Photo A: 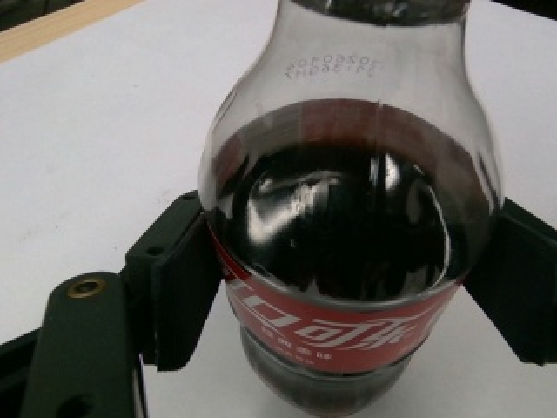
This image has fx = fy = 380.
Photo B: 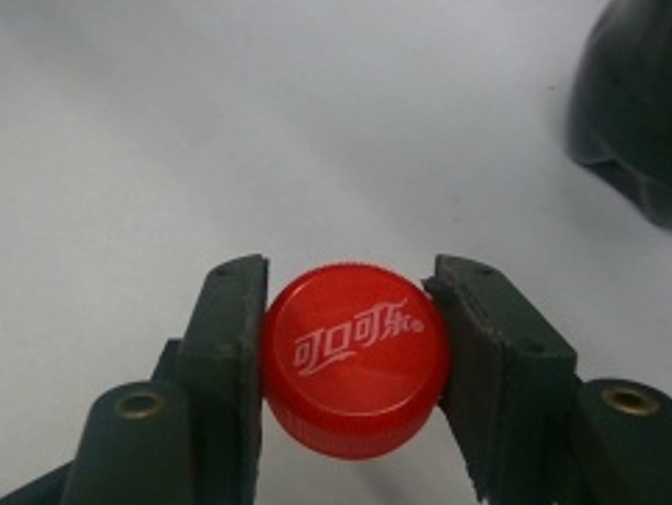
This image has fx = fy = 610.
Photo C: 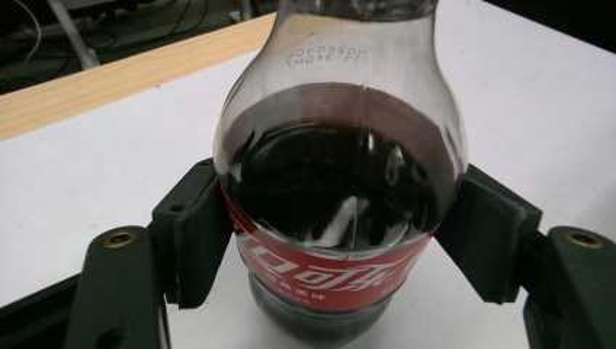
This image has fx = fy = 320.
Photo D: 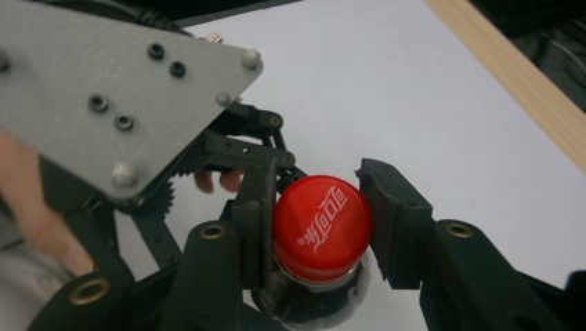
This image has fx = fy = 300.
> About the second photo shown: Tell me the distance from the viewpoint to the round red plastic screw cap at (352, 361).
3.4 in.
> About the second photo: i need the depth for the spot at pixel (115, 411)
2.6 in.
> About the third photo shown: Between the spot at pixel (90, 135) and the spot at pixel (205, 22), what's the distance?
56.6 in.
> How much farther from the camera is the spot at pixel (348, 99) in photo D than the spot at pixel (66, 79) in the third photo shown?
3.1 in.
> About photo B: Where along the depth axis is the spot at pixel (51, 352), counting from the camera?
5.7 in.
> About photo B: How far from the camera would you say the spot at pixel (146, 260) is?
6.1 in.
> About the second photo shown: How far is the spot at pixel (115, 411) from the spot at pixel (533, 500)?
2.1 in.
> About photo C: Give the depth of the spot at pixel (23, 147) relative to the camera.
8.5 in.
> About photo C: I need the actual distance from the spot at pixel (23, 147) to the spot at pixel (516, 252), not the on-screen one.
11.3 in.
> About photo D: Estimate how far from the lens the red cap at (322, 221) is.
4.0 in.
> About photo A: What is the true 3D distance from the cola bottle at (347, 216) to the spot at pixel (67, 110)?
11.3 in.
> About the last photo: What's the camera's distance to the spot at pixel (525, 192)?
12.8 in.
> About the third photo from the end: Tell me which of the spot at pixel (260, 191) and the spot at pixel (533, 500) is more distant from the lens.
The spot at pixel (260, 191).
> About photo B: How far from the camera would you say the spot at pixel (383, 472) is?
5.1 in.
